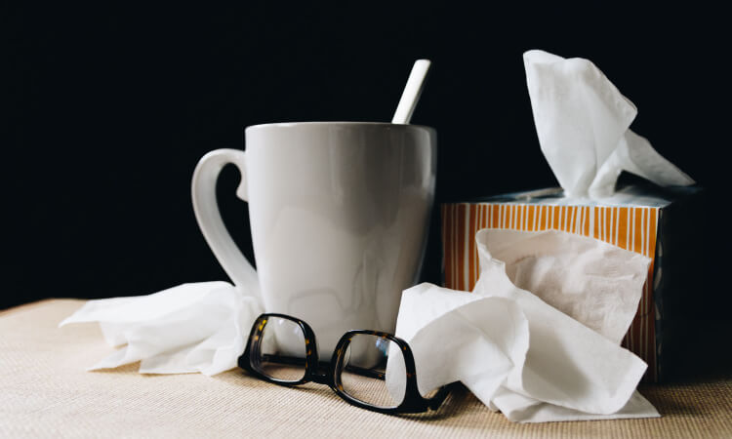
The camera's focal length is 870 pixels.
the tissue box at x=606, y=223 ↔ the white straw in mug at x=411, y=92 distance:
135 millimetres
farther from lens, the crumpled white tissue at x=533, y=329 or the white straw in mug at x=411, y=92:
the white straw in mug
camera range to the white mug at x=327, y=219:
451 millimetres
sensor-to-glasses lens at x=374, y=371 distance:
449 millimetres
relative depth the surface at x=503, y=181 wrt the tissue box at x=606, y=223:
155 millimetres
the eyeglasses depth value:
453 millimetres
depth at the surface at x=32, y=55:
642 millimetres
